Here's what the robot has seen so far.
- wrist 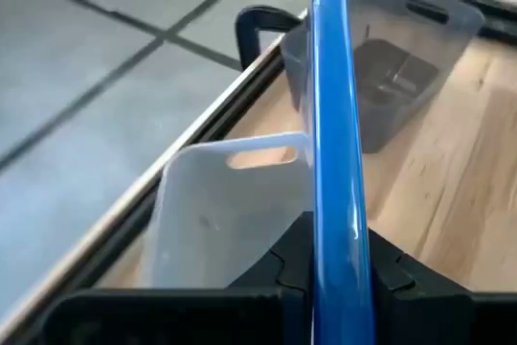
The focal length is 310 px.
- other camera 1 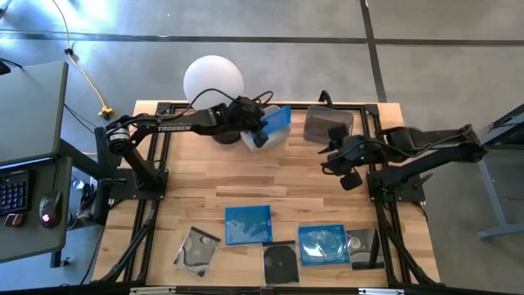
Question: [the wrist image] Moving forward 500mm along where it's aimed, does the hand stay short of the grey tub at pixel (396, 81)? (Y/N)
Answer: N

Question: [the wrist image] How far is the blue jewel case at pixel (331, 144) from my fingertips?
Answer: 35mm

